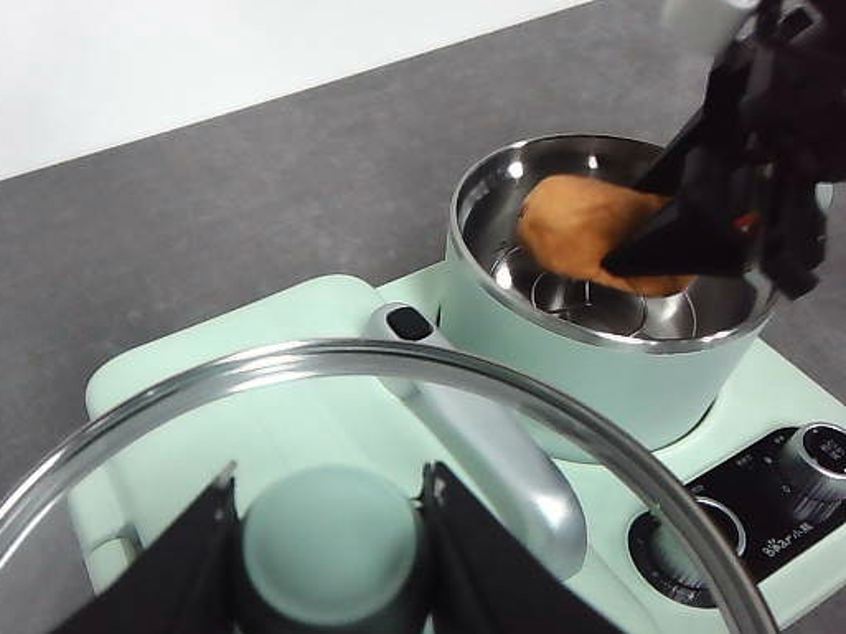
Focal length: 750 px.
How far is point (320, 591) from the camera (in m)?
0.103
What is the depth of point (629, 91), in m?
0.716
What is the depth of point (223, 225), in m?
0.590
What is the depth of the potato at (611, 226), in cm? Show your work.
True size ≈ 4.8 cm
Edges: (598, 282), (621, 186)
Size in pixels = √((621 - 598)² + (282 - 186)²) = 99 px
Distance = focal length × true size / size in pixels = 750 × 4.8 / 99 = 36.4 cm
